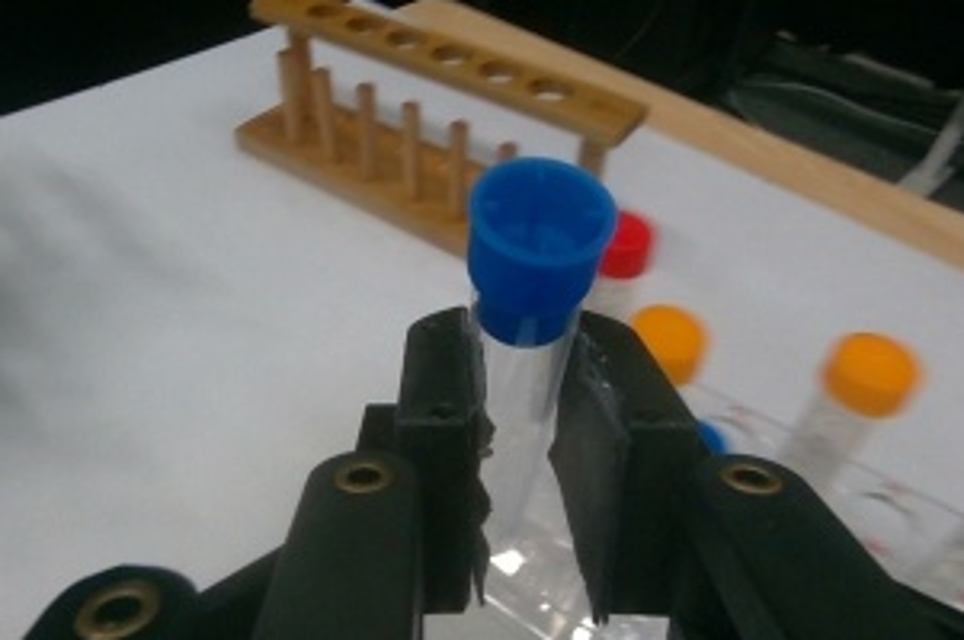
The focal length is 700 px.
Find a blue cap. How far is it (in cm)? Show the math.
Pixel: (546, 212)
Edge pixels: (468, 247), (599, 256)
Size in the image = √((599 - 468)² + (256 - 247)²) = 131 px
Physical size ≈ 1.3 cm
Distance from the camera = focal length × physical size / size in the image = 700 × 1.3 / 131 = 6.9 cm
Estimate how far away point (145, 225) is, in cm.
39.4
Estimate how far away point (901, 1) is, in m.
1.808
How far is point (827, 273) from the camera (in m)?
0.385
